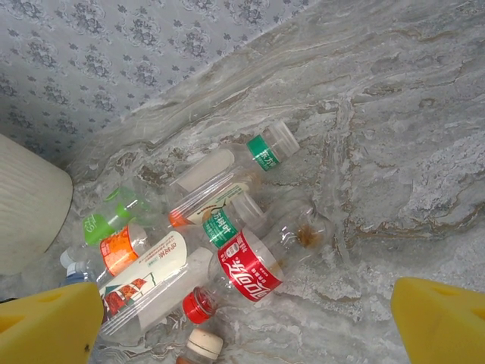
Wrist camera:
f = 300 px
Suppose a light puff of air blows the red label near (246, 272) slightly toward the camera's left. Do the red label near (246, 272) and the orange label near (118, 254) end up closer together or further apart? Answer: Closer together
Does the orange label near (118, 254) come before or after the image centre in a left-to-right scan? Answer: Before
